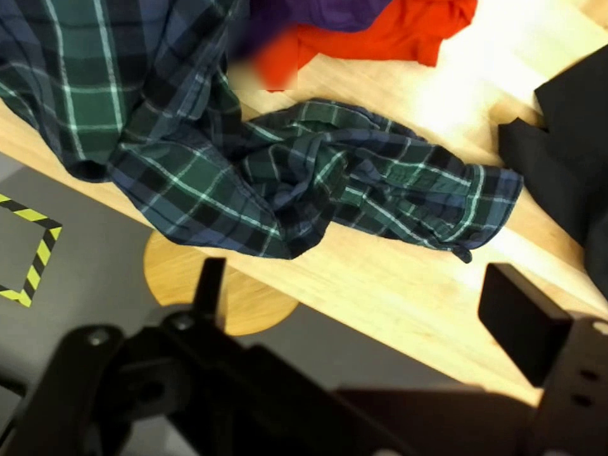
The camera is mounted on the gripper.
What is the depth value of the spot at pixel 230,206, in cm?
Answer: 38.2
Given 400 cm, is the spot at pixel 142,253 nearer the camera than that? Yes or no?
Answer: Yes.
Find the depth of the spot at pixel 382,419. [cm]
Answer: 7.9
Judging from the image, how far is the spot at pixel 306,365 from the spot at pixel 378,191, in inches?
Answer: 68.3
